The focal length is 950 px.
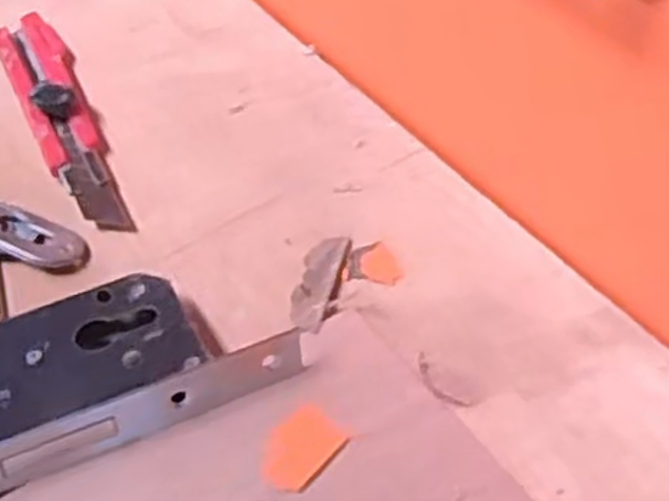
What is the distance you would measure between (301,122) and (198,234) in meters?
0.09

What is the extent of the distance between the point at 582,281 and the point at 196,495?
180 mm

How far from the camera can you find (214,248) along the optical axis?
16.23 inches

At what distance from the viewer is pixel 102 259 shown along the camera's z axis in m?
0.41

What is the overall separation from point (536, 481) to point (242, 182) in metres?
0.19

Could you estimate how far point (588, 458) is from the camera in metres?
0.34

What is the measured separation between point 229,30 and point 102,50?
0.07 meters

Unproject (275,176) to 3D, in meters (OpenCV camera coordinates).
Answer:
(-0.027, -0.034, 0.442)

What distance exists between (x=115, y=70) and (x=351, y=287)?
19.2 cm

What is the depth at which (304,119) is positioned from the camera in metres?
0.47

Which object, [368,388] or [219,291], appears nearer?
[368,388]

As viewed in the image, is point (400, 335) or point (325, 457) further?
point (400, 335)

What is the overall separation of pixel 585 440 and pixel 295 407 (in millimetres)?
102

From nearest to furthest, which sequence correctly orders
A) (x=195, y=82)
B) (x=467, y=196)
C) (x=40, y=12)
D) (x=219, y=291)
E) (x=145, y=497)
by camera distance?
1. (x=145, y=497)
2. (x=219, y=291)
3. (x=467, y=196)
4. (x=195, y=82)
5. (x=40, y=12)

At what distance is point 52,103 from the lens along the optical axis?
0.45 m

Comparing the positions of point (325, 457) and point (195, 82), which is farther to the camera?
point (195, 82)

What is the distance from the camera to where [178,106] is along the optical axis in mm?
475

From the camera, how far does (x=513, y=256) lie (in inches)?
16.16

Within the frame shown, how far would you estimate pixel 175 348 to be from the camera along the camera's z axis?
13.70 inches

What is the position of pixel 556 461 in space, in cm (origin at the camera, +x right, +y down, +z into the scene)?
(7.6, 7.3, 34.4)

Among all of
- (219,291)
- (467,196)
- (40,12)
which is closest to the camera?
(219,291)

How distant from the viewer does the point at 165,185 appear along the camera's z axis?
0.44 m

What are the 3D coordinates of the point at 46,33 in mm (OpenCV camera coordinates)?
(-158, -119, 507)
